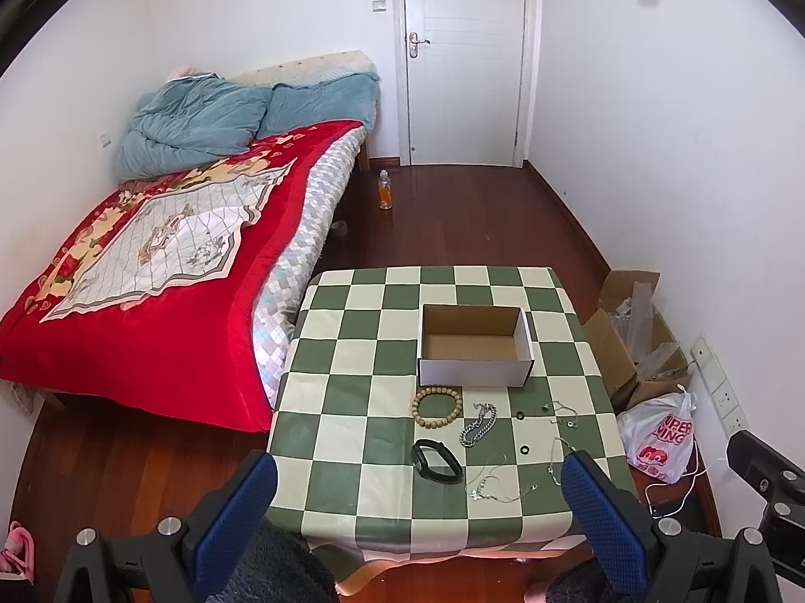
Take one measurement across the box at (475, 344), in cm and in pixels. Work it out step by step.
Real size ≈ 14.4 cm
Opposite edges: (475, 387), (476, 305)
Apparent size = sqrt((476 - 475)^2 + (387 - 305)^2) = 82 px
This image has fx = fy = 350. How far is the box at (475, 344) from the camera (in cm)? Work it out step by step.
Distance = focal length * real size / apparent size = 350 * 14.4 / 82 = 61.5 cm
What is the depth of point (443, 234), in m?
1.683
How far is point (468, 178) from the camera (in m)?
2.185
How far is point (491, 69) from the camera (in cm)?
174.1
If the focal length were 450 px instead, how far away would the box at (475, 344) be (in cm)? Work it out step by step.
Distance = focal length * real size / apparent size = 450 * 14.4 / 82 = 79.0 cm
